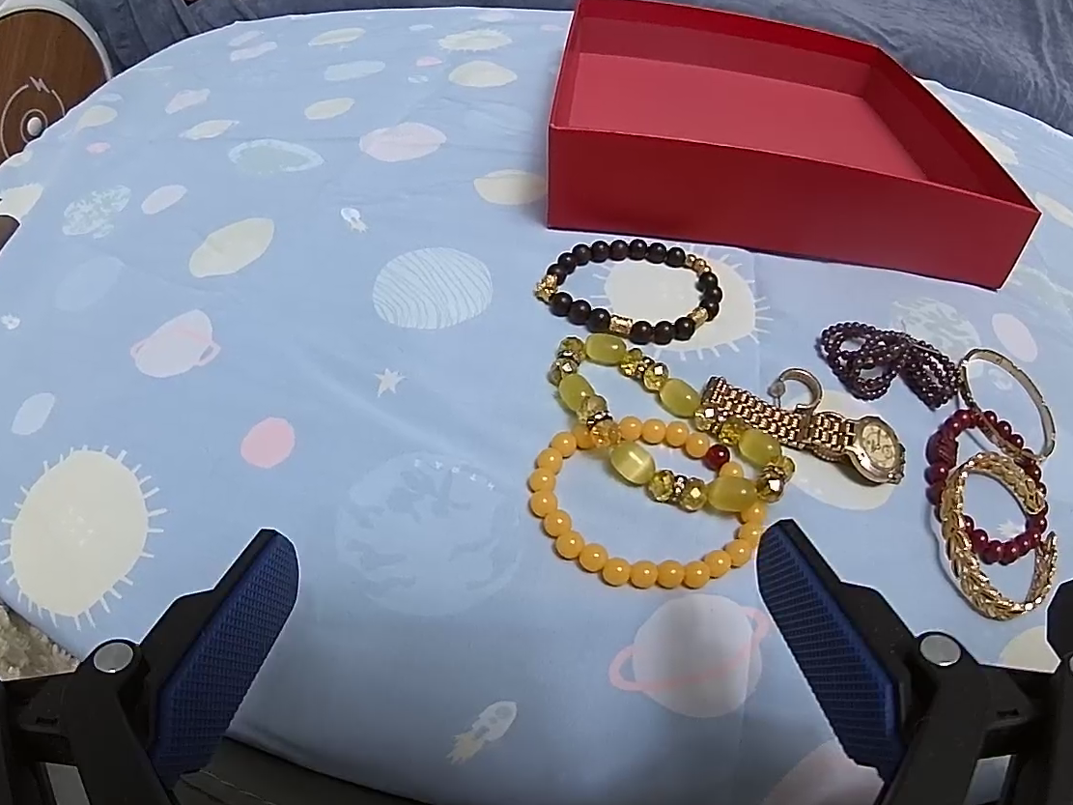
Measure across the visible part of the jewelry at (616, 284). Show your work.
Physical size: about 6.6 cm
Endpoints: (550, 265), (717, 313)
Size in the image = sqrt((717 - 550)^2 + (313 - 265)^2) = 174 px
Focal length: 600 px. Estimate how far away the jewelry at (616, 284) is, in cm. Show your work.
Distance from the camera = focal length * physical size / size in the image = 600 * 6.6 / 174 = 22.8 cm
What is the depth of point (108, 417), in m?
0.179
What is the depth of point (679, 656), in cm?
13.3
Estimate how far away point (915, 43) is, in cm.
76.7
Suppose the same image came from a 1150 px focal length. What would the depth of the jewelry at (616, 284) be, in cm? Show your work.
Distance from the camera = focal length * physical size / size in the image = 1150 * 6.6 / 174 = 43.6 cm
